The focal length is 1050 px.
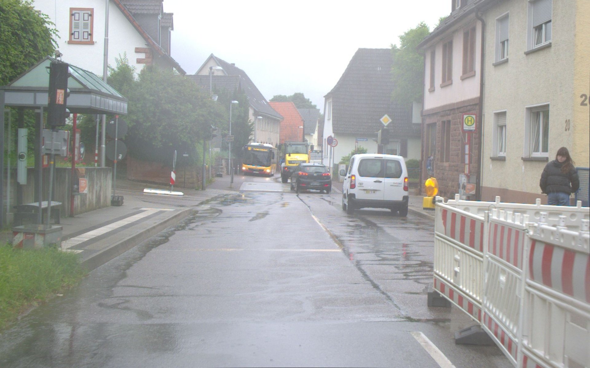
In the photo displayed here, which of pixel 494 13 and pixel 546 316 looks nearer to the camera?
pixel 546 316

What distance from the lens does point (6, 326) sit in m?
9.53

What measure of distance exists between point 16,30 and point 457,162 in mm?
20482

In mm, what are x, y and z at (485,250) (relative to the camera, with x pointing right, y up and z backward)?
(1670, -606, -9134)

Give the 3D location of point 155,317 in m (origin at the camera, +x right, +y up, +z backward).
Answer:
(-1.34, -1.33, -10.27)

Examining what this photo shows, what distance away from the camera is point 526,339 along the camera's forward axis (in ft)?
21.9

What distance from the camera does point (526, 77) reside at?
97.1ft

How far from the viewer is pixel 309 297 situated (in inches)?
468

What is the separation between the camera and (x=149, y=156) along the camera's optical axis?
47.2 meters

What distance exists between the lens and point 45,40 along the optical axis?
2656 cm

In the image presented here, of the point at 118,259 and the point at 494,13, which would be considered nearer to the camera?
the point at 118,259

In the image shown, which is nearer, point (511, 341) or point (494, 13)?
point (511, 341)

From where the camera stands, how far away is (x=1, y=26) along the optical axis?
917 inches

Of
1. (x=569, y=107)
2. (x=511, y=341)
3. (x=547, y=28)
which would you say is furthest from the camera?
(x=547, y=28)

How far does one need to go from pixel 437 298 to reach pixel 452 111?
31.2 metres

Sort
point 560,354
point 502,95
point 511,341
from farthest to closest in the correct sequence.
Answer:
point 502,95 > point 511,341 > point 560,354

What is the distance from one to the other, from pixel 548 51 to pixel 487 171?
289 inches

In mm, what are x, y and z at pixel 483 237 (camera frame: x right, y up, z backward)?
(1667, -498, -9227)

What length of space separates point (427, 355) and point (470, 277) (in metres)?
1.57

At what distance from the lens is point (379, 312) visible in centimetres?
1059

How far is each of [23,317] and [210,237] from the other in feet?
34.2

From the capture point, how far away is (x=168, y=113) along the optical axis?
149 ft

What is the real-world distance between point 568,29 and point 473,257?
17121 mm
